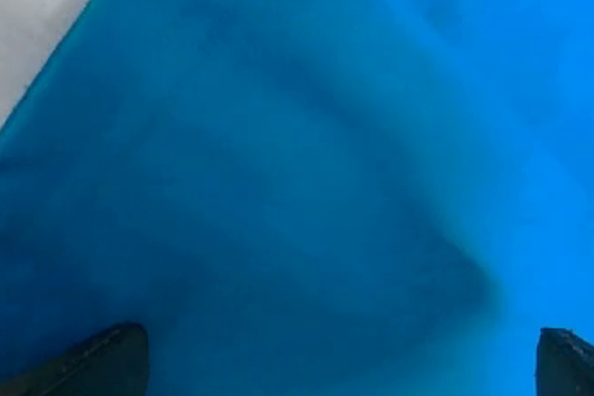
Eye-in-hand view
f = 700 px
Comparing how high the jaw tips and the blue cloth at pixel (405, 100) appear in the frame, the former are lower.
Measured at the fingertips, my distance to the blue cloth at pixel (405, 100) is 52 millimetres.
